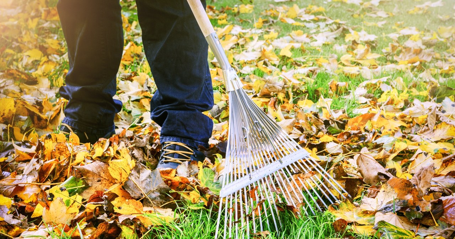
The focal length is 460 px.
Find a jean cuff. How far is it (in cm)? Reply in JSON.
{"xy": [87, 128], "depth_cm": 167.0}
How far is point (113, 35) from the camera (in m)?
1.589
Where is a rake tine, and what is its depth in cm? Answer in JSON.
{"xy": [258, 162], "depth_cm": 142.0}
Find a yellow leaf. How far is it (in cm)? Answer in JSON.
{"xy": [121, 165], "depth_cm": 126.9}
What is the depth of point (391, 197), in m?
1.163
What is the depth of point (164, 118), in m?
1.532
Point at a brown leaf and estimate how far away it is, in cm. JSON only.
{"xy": [146, 184], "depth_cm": 125.7}
